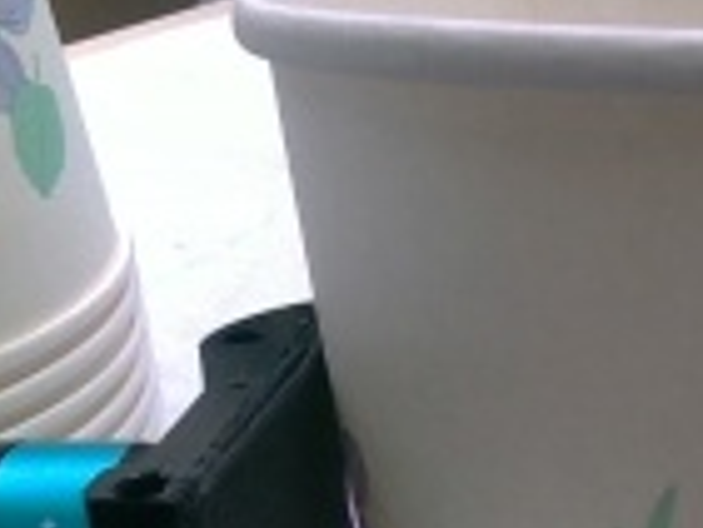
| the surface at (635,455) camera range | 67 mm |
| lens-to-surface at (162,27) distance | 646 mm |
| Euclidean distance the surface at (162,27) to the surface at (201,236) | 282 mm |
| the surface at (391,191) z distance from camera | 71 mm |
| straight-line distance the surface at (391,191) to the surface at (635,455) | 23 mm |
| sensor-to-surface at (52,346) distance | 150 mm |
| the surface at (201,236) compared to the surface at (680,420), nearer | The surface at (680,420) |
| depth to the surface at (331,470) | 95 mm |
